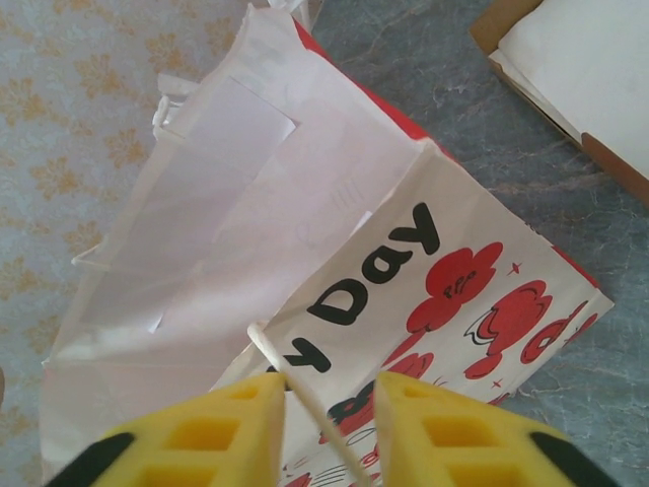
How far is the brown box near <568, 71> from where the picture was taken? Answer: Approximately 0.30 m.
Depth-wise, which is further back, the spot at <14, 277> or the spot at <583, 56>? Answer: The spot at <14, 277> is more distant.
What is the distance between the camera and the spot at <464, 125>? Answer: I'd estimate 0.38 m.
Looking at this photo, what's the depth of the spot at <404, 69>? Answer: It's about 0.45 m away.
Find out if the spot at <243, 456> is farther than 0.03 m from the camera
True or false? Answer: True.
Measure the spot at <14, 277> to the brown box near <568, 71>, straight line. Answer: approx 0.65 m
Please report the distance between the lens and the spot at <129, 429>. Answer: The camera is 0.07 m from the spot at <129, 429>.
